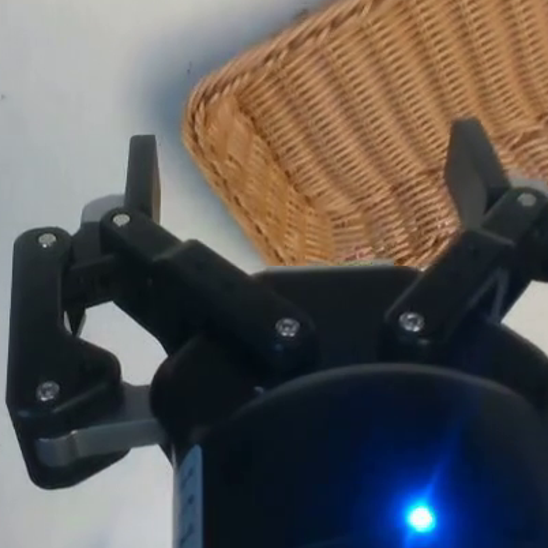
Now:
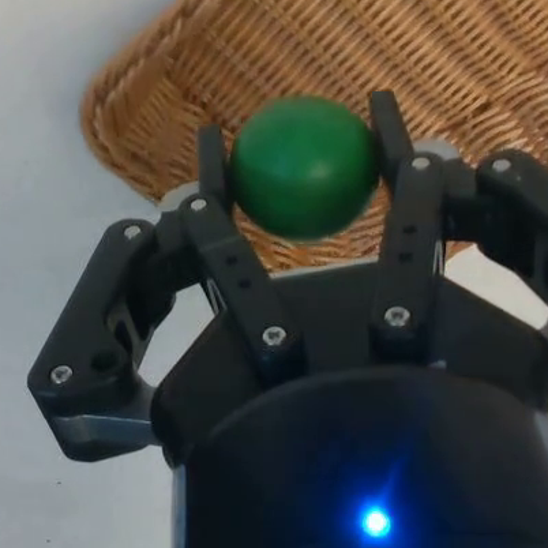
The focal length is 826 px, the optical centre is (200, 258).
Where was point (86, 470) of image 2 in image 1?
hidden
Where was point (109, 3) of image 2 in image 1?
[200, 24]
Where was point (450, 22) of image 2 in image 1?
[449, 91]
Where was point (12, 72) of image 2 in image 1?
[101, 64]
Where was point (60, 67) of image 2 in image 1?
[142, 67]
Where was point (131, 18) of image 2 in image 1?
[213, 40]
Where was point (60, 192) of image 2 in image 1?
[104, 172]
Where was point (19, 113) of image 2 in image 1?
[94, 99]
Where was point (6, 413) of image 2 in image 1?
out of view
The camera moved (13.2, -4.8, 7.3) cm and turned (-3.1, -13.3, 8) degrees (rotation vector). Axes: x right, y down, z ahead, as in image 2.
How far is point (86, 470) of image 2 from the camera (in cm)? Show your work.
In image 1: hidden, so can't triangulate
Depth ≈ 64.4 cm
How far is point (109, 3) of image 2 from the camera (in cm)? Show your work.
In image 1: (200, 24)
Lens distortion: small
With the camera's turn undone = (200, 24) rotated by (3.1, 13.3, -8) degrees = (359, -42)
Disparity in x = 359 - 109 = 250 px
Pixels from centre = 359 - 200 = 159 px
Depth = (focal length × move right - pixels from centre × move ahead) / disparity = (826 × 13.2 - 159 × 7.3) / 250 = (10903.2 - 1160.7) / 250 = 9742.5 / 250 = 39.0 cm
